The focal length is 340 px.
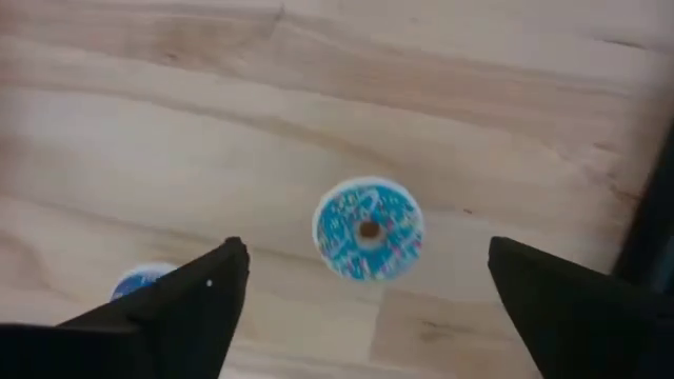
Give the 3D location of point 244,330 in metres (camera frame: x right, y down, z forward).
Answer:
(-0.050, 0.073, 0.180)

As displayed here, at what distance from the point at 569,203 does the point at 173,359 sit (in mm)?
170

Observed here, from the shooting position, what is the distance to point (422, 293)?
0.17 meters

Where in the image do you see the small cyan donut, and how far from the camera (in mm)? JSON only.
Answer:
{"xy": [368, 232], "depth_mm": 148}

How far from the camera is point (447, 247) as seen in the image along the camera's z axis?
166mm

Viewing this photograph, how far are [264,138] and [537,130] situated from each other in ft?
0.40

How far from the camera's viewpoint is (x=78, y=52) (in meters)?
0.15

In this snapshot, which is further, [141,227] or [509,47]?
[141,227]

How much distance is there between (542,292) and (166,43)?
0.551 feet

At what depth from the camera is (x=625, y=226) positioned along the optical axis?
0.525 feet

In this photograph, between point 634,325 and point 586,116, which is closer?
point 634,325

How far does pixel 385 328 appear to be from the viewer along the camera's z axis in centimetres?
17.6

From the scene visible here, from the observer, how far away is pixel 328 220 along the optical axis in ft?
0.48

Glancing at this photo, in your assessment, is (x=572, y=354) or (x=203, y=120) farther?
(x=203, y=120)

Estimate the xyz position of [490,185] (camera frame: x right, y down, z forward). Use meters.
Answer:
(0.070, -0.003, 0.158)

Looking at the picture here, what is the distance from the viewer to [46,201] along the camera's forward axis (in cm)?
16.8

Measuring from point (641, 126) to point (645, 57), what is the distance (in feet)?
0.10

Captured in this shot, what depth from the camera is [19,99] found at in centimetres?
15.7
